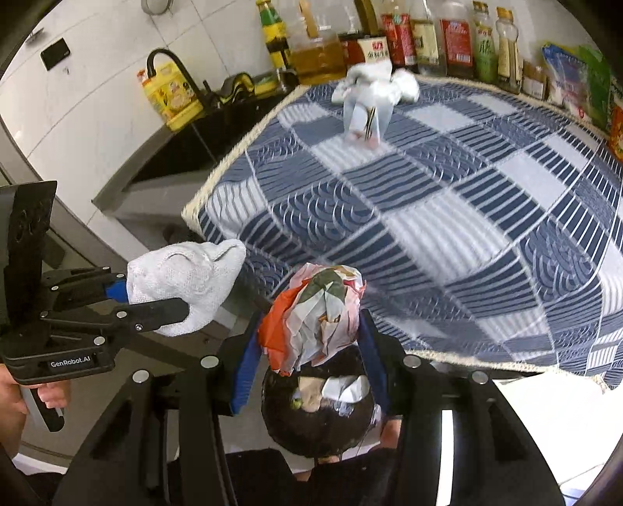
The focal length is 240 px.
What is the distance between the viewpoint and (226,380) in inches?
2.81

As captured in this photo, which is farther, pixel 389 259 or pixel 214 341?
pixel 214 341

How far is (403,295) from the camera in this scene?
0.217 m

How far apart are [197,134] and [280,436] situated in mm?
861

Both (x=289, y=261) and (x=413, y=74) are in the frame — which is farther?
(x=413, y=74)

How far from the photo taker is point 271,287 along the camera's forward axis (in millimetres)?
305

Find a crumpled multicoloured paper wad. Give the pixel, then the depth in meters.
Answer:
(315, 311), 0.103 meters

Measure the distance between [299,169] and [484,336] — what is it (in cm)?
28.9

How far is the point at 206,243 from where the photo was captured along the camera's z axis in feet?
0.521

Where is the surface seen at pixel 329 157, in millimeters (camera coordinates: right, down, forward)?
(22, -110, 243)

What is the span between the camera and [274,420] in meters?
0.410

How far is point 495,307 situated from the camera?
16.2cm

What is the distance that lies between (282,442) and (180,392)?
436 millimetres

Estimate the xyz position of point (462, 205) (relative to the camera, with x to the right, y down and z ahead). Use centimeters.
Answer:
(12.5, -4.3, 16.2)

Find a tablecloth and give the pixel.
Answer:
(448, 218)

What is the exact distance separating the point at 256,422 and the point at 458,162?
3.665 feet

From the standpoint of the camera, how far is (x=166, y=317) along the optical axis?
0.428 feet

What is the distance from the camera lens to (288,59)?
16.90 inches

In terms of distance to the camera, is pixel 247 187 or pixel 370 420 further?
pixel 370 420

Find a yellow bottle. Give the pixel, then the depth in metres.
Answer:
(171, 93), 0.522 metres
